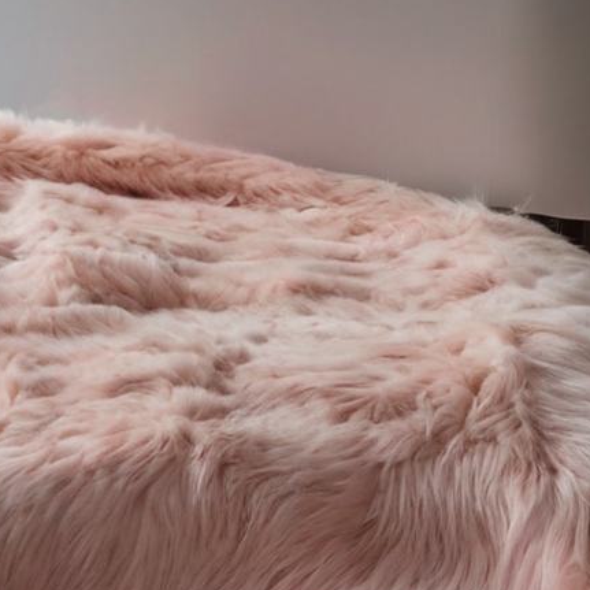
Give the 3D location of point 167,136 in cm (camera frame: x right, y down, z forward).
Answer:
(-18, -22, 243)

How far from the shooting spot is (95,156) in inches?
93.5

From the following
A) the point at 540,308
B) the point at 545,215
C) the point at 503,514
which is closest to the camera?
the point at 503,514

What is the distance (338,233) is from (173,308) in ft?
1.05

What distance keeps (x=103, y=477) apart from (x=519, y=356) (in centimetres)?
42

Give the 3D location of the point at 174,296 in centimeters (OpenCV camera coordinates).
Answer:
(-14, 0, 195)

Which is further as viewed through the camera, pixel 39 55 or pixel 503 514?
pixel 39 55

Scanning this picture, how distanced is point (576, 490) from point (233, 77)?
3.78 ft

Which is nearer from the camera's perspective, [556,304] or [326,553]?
[326,553]

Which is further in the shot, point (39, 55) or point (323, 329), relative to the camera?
point (39, 55)

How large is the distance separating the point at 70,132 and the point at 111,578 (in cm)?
102

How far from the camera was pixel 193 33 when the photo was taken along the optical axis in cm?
256

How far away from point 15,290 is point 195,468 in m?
0.47

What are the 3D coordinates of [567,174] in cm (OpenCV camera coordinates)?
(35, -15, 224)

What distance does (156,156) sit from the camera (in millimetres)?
2377

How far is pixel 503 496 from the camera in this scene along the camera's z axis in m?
1.56

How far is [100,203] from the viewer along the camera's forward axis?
88.2 inches

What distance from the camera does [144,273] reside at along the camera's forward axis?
1958 mm

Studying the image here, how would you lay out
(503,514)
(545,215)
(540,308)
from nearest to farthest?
(503,514), (540,308), (545,215)

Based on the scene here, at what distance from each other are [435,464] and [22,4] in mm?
1446

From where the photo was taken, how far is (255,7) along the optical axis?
2.48 metres

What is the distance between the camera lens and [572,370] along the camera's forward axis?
1709 millimetres

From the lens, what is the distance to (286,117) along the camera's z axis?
2.49 m
